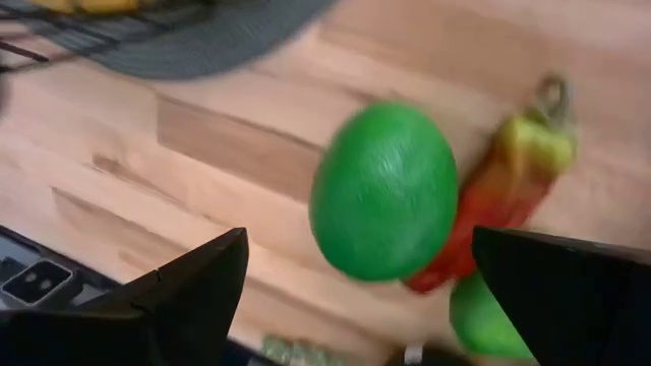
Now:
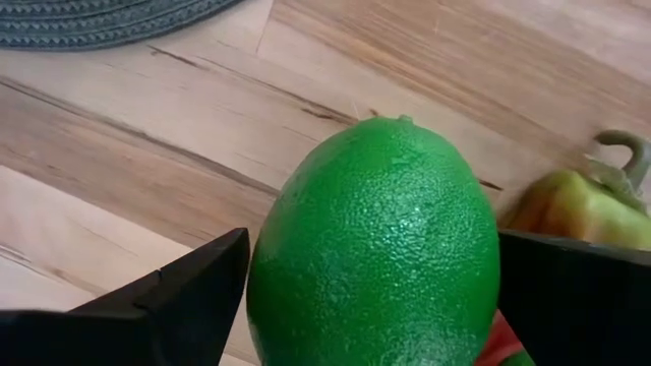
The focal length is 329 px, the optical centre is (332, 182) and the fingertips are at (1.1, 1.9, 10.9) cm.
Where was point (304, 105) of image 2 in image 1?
[347, 92]
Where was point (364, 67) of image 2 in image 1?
[383, 62]
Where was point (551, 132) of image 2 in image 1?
[512, 85]
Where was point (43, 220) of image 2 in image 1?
[199, 183]
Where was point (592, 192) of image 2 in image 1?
[526, 126]
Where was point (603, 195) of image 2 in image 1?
[534, 127]
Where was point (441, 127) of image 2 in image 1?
[437, 95]
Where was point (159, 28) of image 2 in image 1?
[252, 55]
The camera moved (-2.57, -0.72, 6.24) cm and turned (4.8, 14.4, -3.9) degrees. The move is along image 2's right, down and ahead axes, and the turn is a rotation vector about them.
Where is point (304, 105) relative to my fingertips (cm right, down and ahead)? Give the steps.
Same point in image 1: (347, 92)
Lens distortion: small
Corrected for the turn = (347, 92) rotated by (-4.8, -14.4, 3.9) degrees = (269, 118)
Shift in x = 269 - 304 = -35 px
Pixels from centre = 269 - 332 = -63 px
Depth = (focal length · move right - pixels from centre · move ahead) / shift = (329 · (-2.57) - (-63) · 6.24) / (-35) = (-845.53 - (-393.12)) / (-35) = -452.41 / (-35) = 12.9 cm
Right of the camera = (x - centre x) · depth / focal length = (304 - 332) · 12.9 / 329 = -1.1 cm
Down from the camera = (y - centre y) · depth / focal length = (105 - 182) · 12.9 / 329 = -3.0 cm
Offset = (right, down, depth) - fingertips = (-1.1, -3.0, 12.9) - (1.1, 1.9, 10.9) = (-2.2, -4.9, 2.0) cm
Between the fingers? no
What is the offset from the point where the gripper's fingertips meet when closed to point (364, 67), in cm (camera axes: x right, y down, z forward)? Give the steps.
Same point in image 1: (383, 62)
Lens distortion: small
Corrected for the turn = (383, 62) rotated by (-4.8, -14.4, 3.9) degrees = (306, 94)
Shift in x = 306 - 364 = -58 px
Pixels from centre = 306 - 332 = -26 px
Depth = (focal length · move right - pixels from centre · move ahead) / shift = (329 · (-2.57) - (-26) · 6.24) / (-58) = (-845.53 - (-162.24)) / (-58) = -683.29 / (-58) = 11.8 cm
Right of the camera = (x - centre x) · depth / focal length = (364 - 332) · 11.8 / 329 = 1.1 cm
Down from the camera = (y - centre y) · depth / focal length = (67 - 182) · 11.8 / 329 = -4.1 cm
Offset = (right, down, depth) - fingertips = (1.1, -4.1, 11.8) - (1.1, 1.9, 10.9) = (0.0, -6.0, 0.9) cm
Between the fingers? no
